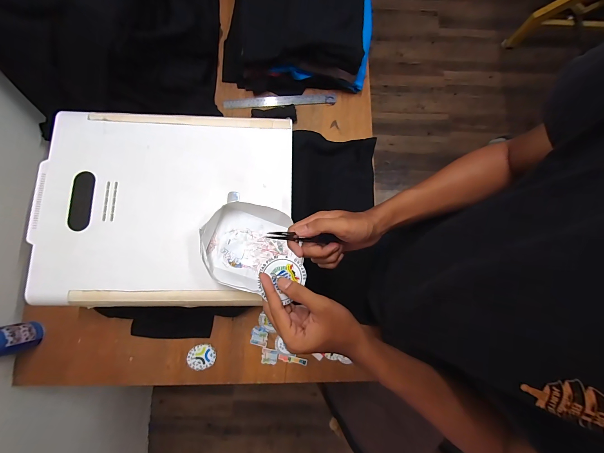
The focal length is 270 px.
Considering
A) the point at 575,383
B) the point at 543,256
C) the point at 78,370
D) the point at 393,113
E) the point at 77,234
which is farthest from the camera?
the point at 393,113

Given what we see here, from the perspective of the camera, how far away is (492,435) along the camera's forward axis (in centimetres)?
30.6

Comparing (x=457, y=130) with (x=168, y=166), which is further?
(x=457, y=130)

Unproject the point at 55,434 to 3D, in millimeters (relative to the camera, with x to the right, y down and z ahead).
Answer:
(-1164, 983, 1270)

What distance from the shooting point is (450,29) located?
1.781 metres

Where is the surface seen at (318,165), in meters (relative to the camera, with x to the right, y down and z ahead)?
(0.044, -0.161, 0.709)

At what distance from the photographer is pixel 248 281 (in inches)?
20.59

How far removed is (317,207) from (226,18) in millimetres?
649

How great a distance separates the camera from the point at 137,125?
0.569 metres

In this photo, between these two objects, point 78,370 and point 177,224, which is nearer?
point 177,224

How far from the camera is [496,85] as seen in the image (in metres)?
1.734

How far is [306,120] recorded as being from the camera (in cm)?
76.8

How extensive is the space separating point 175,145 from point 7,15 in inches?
12.97

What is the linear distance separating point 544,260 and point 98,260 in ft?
2.251

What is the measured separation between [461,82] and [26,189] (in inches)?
86.40

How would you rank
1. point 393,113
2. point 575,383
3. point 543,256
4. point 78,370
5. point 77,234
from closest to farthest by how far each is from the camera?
point 575,383, point 543,256, point 77,234, point 78,370, point 393,113

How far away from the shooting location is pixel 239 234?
544mm

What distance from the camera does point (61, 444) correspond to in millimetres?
1265

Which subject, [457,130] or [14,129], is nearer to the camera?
[14,129]

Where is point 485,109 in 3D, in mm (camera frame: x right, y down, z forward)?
(1160, -738, 1703)

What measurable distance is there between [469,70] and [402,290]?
1942 mm

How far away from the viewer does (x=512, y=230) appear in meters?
0.280

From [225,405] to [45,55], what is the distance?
5.067 feet
